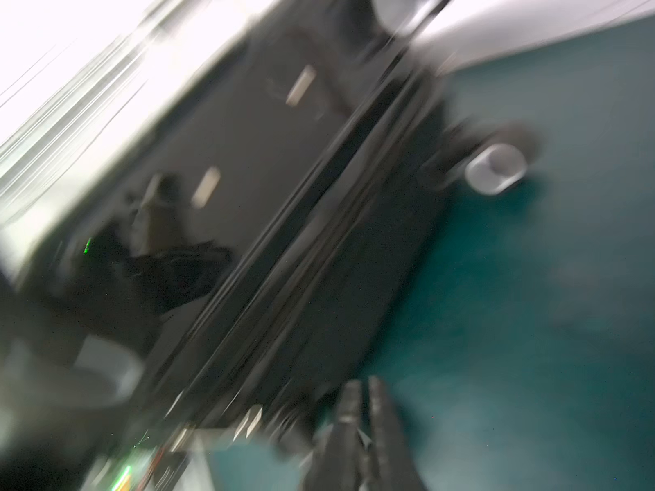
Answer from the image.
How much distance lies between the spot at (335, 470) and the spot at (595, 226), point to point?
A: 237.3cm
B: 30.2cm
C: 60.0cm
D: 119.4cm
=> B
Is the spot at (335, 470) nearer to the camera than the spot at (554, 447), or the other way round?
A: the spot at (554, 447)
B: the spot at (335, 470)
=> B
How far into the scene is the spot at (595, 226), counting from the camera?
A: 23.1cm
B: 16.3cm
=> A
